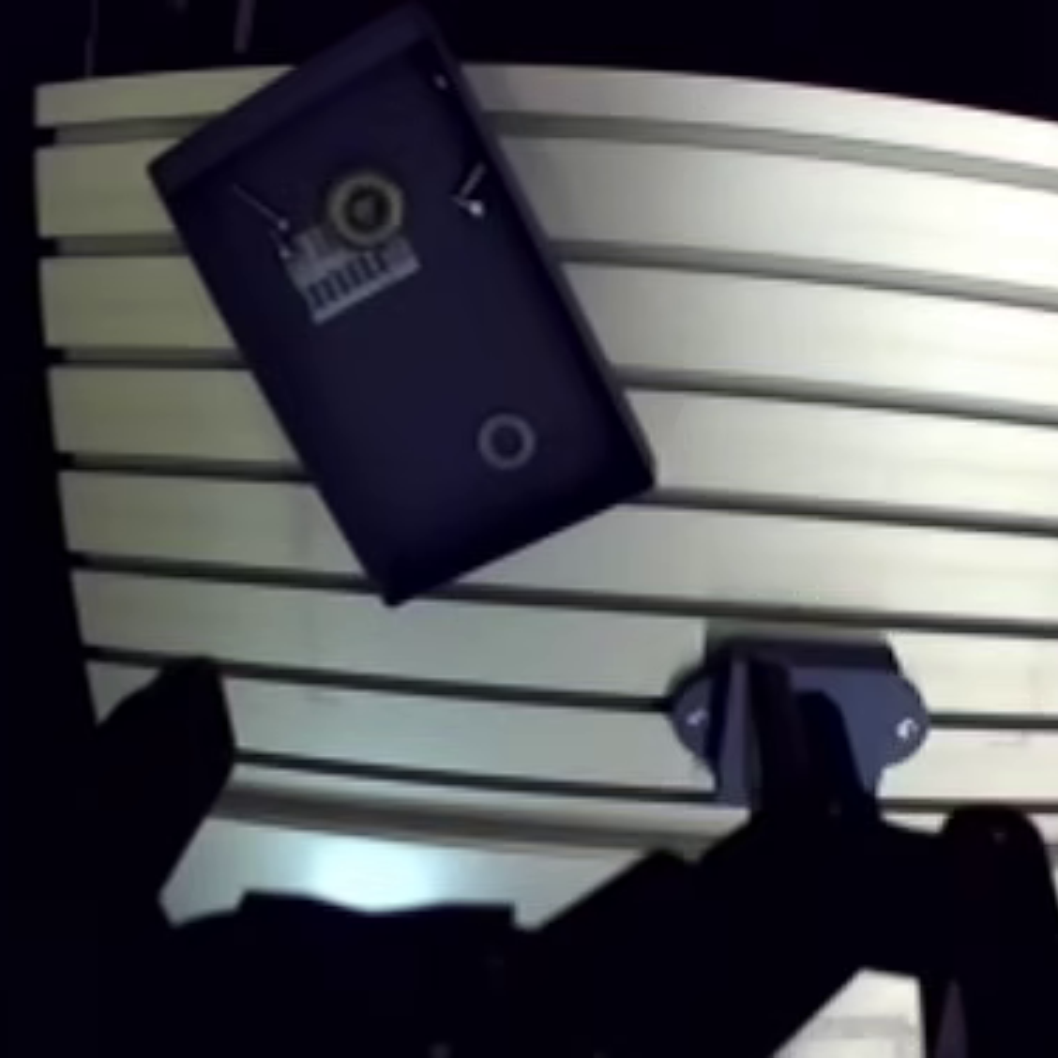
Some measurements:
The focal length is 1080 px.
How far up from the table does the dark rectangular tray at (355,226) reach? 3.1 cm
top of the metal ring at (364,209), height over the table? 1.8 cm
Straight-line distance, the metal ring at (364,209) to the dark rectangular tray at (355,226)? 0.8 cm
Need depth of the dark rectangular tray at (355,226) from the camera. 39.6 cm
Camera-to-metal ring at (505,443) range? 43.7 cm
